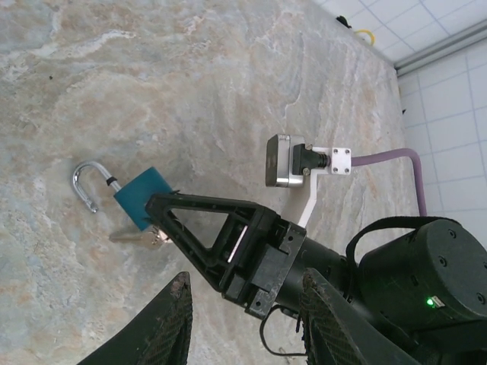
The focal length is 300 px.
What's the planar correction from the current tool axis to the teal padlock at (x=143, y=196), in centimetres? 7.5 to the left, then 3.6 down
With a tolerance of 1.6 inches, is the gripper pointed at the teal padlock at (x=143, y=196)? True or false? False.
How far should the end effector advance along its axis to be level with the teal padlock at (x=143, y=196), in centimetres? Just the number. 12.1
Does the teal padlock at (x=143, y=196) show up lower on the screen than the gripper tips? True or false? False.
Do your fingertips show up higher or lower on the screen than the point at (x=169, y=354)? Higher.
